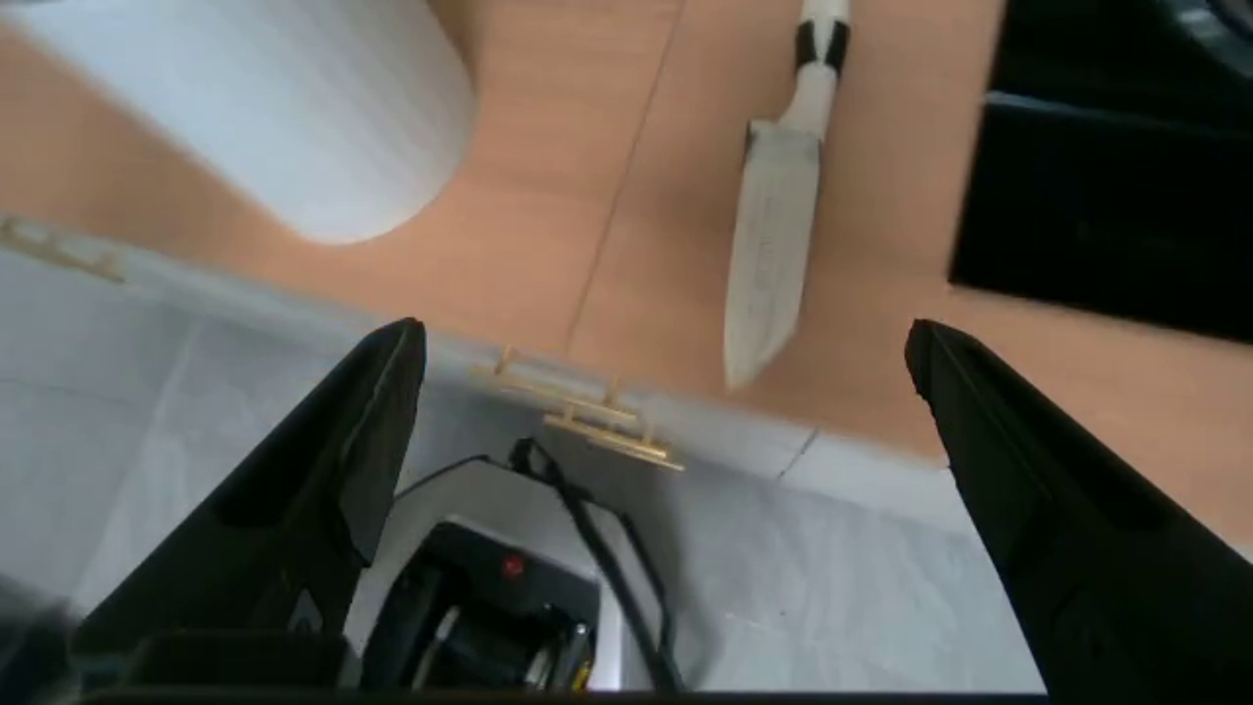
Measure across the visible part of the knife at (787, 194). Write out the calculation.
Actual size ~ 4.1 cm
Opposite edges: (743, 186), (815, 199)
Apparent size = sqrt((815 - 743)**2 + (199 - 186)**2) = 73 px
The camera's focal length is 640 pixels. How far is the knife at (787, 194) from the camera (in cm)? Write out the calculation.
Depth = focal length * actual size / apparent size = 640 * 4.1 / 73 = 35.9 cm
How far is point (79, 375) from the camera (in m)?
1.232
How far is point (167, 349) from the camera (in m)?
1.341
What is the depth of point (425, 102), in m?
0.372
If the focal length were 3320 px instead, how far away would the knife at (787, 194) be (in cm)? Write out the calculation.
Depth = focal length * actual size / apparent size = 3320 * 4.1 / 73 = 186.5 cm
